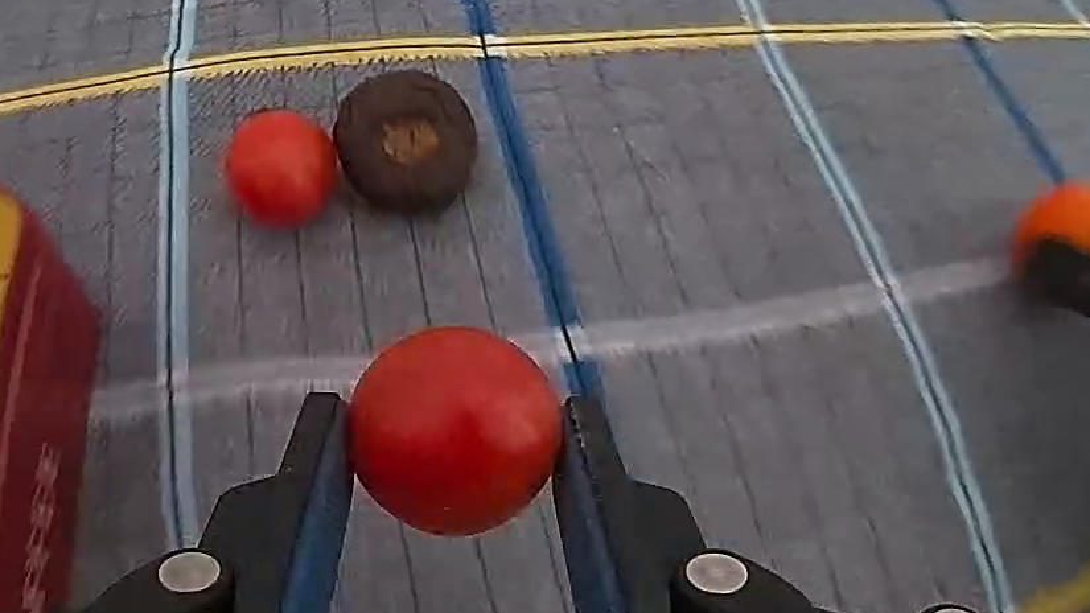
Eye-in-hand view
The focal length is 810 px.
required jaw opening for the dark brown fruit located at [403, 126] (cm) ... 3.9
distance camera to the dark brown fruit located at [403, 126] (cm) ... 21.8
